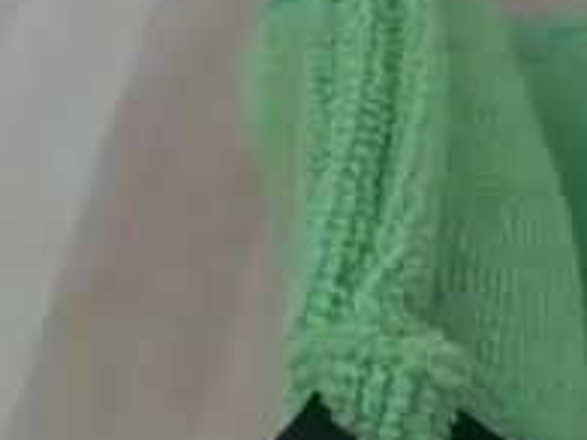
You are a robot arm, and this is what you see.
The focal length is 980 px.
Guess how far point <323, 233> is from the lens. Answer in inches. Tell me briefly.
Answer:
4.5 inches, roughly.
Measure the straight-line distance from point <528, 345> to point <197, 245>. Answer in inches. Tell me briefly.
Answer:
I'd say 4.8 inches.
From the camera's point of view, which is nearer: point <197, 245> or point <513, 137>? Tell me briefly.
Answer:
Point <513, 137> is closest.
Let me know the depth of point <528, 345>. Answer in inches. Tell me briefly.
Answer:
I'd estimate 4.8 inches.
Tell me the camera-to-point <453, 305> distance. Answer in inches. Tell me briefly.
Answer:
Roughly 4.5 inches.
